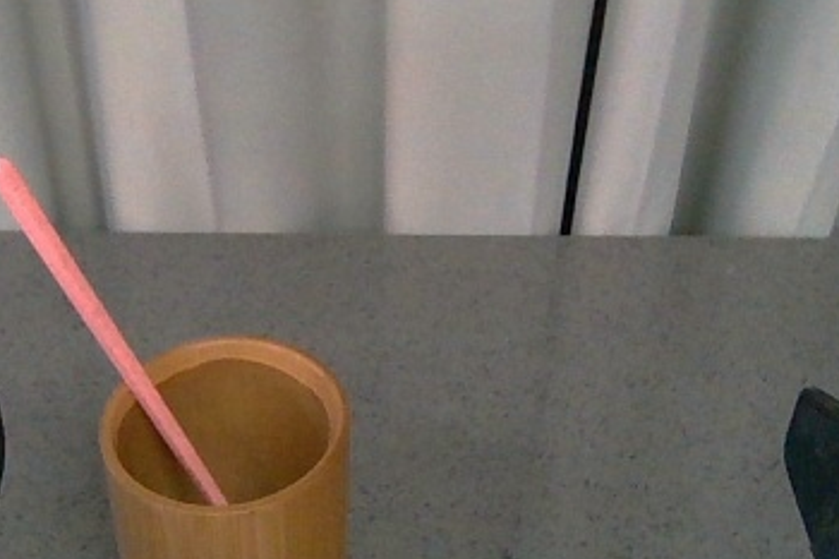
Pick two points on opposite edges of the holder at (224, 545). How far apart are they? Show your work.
True size ≈ 7.4 cm
Edges: (118, 543), (346, 543)
Size in pixels = 346 - 118 = 228 px
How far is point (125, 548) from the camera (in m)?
0.304
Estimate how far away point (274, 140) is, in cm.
62.5
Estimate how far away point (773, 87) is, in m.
0.605
